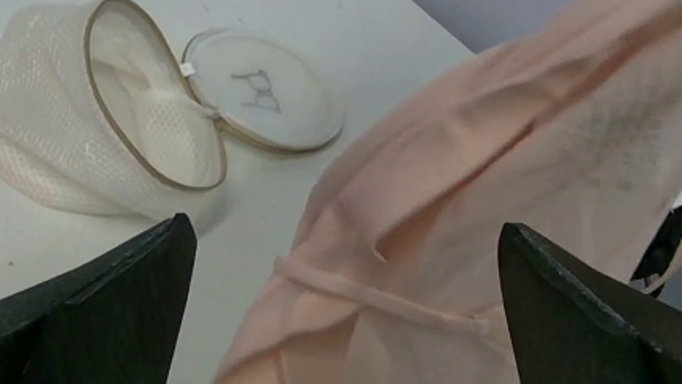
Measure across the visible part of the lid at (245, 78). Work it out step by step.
Actual span ≈ 16.4 cm
Edges: (190, 43), (336, 135)
Apparent span = √((336 - 190)² + (135 - 43)²) = 173 px
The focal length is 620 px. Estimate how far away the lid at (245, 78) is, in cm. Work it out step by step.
Depth = focal length · actual span / apparent span = 620 · 16.4 / 173 = 58.8 cm
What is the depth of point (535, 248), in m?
0.12
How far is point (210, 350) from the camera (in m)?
0.42
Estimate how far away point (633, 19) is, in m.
0.13
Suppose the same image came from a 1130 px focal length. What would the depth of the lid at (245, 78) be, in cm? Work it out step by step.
Depth = focal length · actual span / apparent span = 1130 · 16.4 / 173 = 107.1 cm
